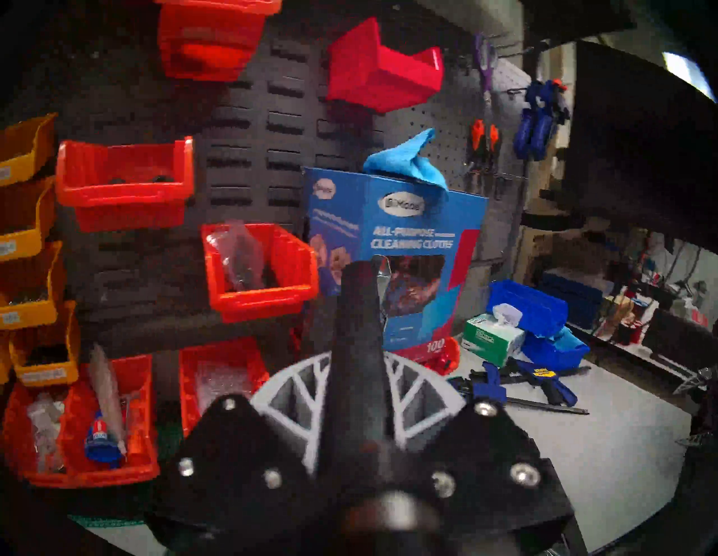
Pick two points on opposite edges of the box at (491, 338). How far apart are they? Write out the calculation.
Physical size ≈ 9.4 cm
Edge pixels: (482, 357), (499, 324)
Size in the image = sqrt((499 - 482)^2 + (357 - 324)^2) = 37 px
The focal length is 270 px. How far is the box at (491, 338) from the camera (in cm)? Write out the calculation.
Depth = focal length * physical size / size in the image = 270 * 9.4 / 37 = 68.6 cm
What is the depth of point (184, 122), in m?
0.295
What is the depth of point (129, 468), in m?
0.214
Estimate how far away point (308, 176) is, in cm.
34.9
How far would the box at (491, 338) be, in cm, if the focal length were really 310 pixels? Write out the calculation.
Depth = focal length * physical size / size in the image = 310 * 9.4 / 37 = 78.8 cm
